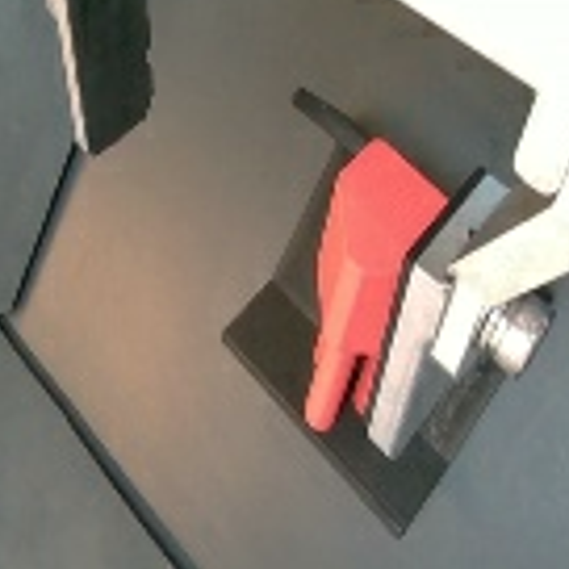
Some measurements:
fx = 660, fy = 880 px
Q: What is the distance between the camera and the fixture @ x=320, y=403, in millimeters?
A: 313 millimeters
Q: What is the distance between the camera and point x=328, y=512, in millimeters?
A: 363 millimeters
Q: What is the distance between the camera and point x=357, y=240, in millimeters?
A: 252 millimeters
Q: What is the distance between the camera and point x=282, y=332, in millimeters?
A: 352 millimeters
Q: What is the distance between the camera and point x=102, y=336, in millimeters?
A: 424 millimeters
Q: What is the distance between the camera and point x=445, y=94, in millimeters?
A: 337 millimeters
